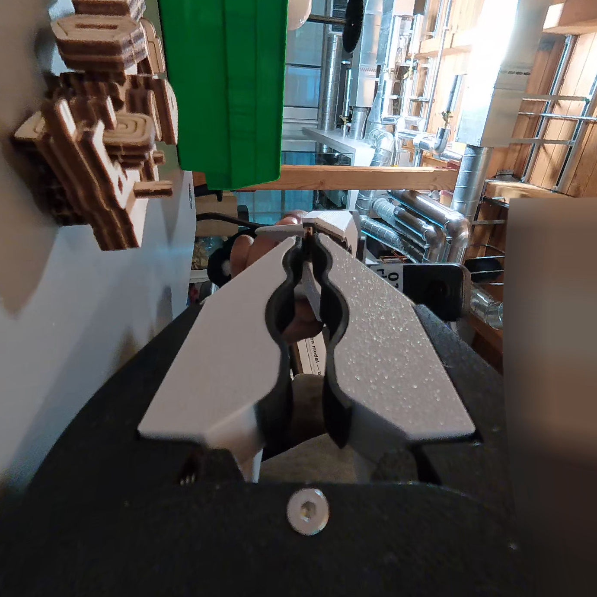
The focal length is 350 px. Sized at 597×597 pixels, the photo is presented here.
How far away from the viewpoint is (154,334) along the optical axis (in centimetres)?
19.5

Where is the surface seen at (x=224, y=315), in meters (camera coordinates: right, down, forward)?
(-0.019, 0.004, 0.093)

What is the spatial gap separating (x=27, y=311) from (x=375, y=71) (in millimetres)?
5547

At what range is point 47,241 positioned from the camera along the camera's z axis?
0.269 ft

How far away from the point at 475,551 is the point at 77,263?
10.7 centimetres

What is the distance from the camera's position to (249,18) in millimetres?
276

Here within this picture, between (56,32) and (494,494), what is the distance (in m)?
0.125

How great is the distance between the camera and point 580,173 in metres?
2.516

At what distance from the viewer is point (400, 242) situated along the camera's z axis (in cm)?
371.1

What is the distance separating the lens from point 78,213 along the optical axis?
8.3cm

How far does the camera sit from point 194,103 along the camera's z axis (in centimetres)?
31.6

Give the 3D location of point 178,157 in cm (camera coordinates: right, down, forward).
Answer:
(-12.0, -14.5, 34.6)

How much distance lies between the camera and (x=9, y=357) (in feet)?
0.222

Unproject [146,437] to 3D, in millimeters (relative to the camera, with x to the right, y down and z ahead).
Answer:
(-28, 25, 67)

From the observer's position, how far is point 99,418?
7.0 centimetres

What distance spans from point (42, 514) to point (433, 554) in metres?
0.058

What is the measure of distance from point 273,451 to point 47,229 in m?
0.345

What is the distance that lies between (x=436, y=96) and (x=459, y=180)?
174.9 cm
